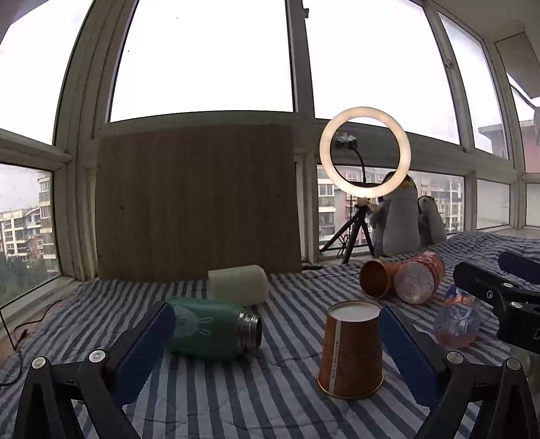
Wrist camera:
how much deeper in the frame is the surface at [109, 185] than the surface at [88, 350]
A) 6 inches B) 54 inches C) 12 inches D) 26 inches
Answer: C
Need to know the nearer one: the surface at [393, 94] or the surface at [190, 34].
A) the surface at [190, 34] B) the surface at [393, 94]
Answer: A
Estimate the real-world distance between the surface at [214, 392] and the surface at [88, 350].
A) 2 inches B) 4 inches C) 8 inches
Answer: C
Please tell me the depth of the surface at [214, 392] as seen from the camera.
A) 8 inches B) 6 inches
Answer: A
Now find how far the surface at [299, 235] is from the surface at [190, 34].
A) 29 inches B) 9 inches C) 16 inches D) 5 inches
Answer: A
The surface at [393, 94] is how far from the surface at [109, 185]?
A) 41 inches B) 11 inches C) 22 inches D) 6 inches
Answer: A
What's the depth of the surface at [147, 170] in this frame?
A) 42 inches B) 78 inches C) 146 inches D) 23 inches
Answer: D
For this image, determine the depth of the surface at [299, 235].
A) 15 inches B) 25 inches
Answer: B
